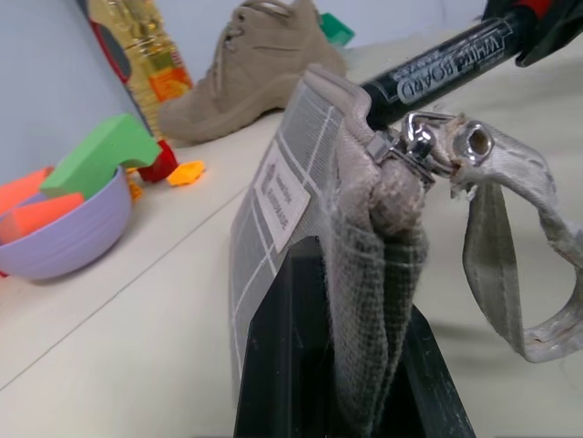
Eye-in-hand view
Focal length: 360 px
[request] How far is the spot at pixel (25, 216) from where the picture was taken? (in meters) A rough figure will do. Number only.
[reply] 0.26
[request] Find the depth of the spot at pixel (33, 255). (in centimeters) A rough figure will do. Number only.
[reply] 27
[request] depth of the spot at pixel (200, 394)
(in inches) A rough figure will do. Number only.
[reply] 6
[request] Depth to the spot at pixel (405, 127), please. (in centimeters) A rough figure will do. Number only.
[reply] 6
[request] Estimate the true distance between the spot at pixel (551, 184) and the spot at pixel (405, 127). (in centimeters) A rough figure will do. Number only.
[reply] 3
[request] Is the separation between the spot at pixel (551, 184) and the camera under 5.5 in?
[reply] Yes.
